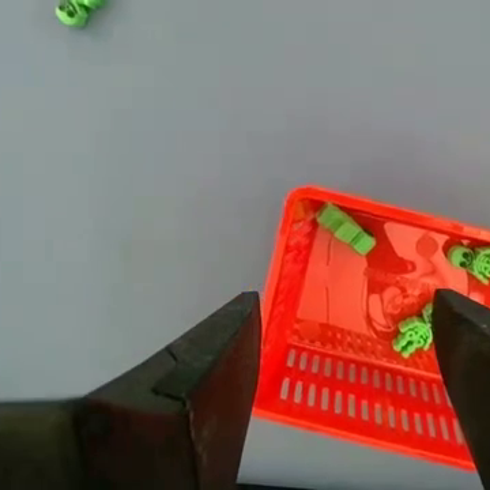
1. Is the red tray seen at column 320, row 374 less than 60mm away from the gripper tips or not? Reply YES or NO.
NO
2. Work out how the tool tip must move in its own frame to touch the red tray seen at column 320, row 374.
left: 2mm; down: 94mm; forward: 102mm
